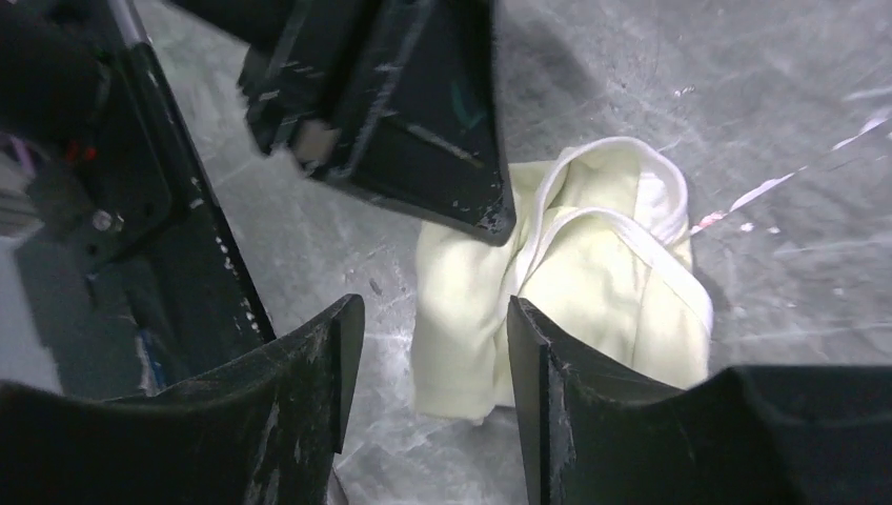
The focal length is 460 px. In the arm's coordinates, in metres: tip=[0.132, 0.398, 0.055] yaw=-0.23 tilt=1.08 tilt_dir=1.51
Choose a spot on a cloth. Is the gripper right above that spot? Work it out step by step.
Cloth: at (592, 258)
Spot straight below the gripper: (457, 311)
Gap right in the image: about 0.049 m
Gap up in the image: about 0.020 m
Image right, in the arm's axes = (cos(yaw), sin(yaw)) = (cos(-0.23), sin(-0.23)) = (0.974, -0.228)
Image up, in the arm's axes = (-sin(yaw), cos(yaw)) = (0.228, 0.974)
Move = gap right * image right + gap up * image up = 0.049 * (0.974, -0.228) + 0.020 * (0.228, 0.974) = (0.052, 0.008) m
New position = tip + move = (0.132, 0.398) + (0.052, 0.008) = (0.184, 0.406) m
Distance to move = sqrt(0.052^2 + 0.008^2) = 0.053 m
Lined up (within 0.02 m)? 0.053 >= 0.02, so no
